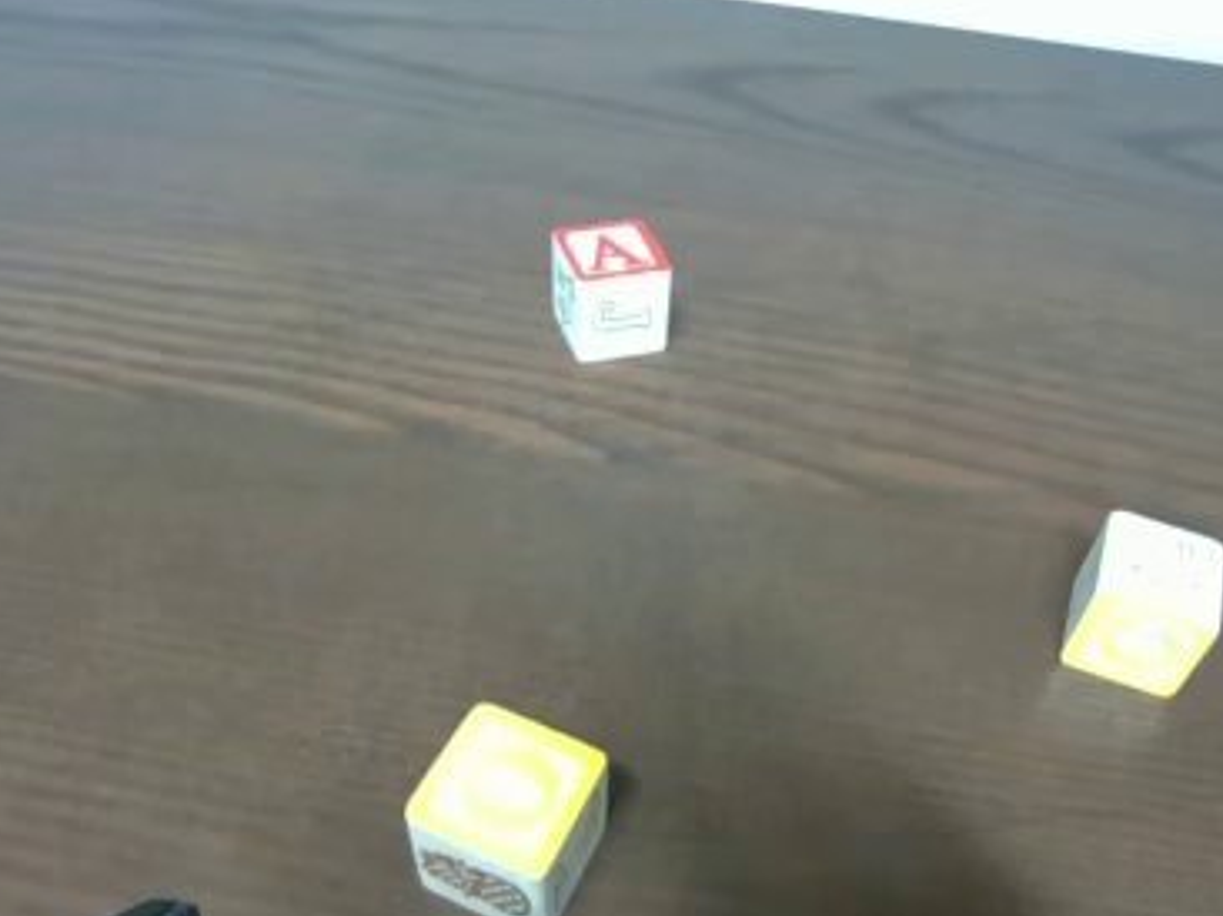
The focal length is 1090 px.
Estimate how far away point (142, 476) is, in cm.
29.5
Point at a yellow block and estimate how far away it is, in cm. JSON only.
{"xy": [512, 777], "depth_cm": 20.9}
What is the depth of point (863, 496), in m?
0.315
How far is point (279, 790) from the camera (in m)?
0.237
